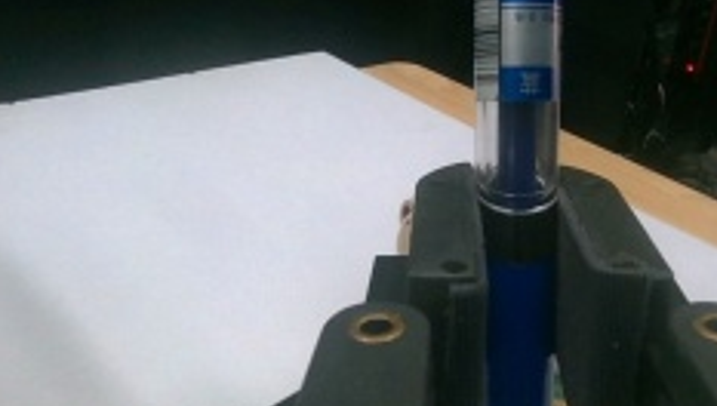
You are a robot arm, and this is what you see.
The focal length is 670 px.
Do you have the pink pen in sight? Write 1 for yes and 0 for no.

0

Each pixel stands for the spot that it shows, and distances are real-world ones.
distance from pixel (x=472, y=253) to pixel (x=189, y=121)?

41.0 cm

Locate a blue pen with one point.

(x=518, y=118)

